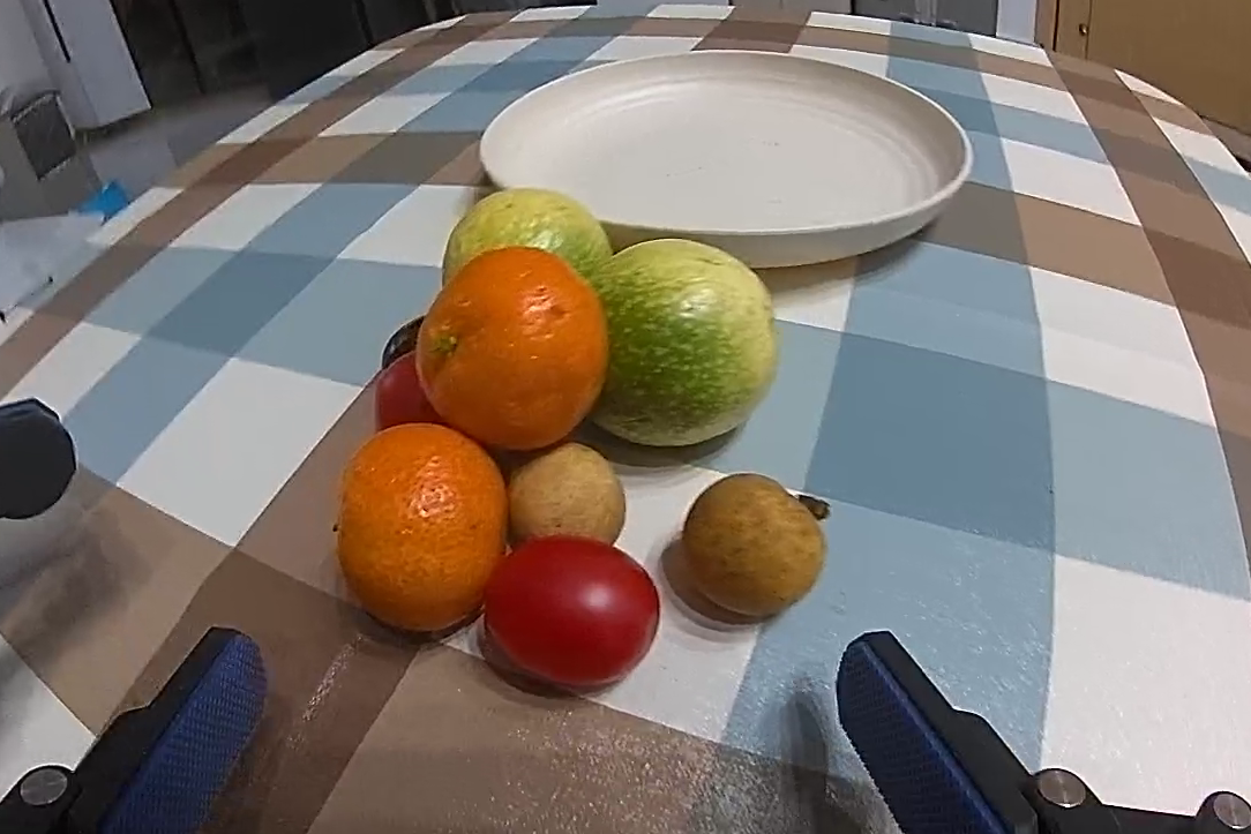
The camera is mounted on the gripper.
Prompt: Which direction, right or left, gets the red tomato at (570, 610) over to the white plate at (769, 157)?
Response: right

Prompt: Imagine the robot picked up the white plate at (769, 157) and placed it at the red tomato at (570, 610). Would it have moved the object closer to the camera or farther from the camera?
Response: closer

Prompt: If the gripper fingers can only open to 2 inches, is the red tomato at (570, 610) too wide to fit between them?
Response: no

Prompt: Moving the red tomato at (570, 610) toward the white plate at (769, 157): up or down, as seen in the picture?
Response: up

